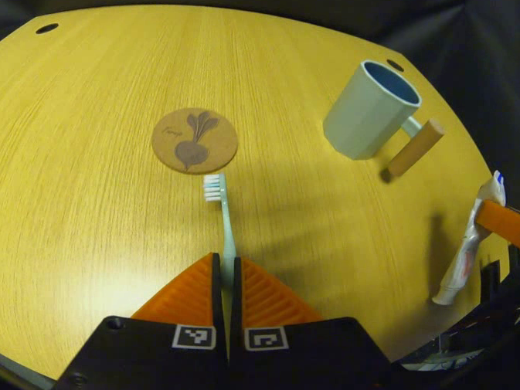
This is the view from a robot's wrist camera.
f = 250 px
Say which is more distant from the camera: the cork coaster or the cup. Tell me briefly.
The cork coaster.
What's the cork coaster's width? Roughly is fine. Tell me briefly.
Probably around 3 inches.
